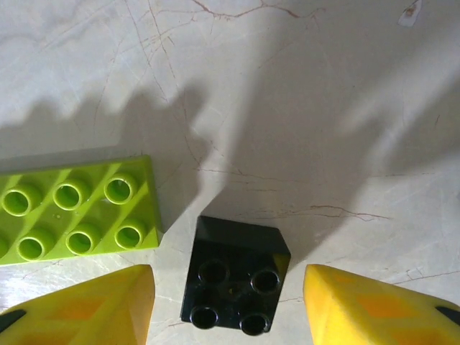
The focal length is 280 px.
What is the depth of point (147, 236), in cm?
9.5
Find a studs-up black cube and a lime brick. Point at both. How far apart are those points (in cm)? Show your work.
Studs-up black cube: at (236, 274), depth ≈ 9.0 cm
Lime brick: at (75, 210), depth ≈ 9.2 cm
Offset across the image ≈ 5.6 cm
Depth offset = 9.2 - 9.0 = 0.2 cm
Straight-line distance = √(offset across the image² + depth offset²) = √(5.6² + 0.2²) = 5.6 cm
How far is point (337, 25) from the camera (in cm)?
9.1
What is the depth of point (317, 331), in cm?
8.2
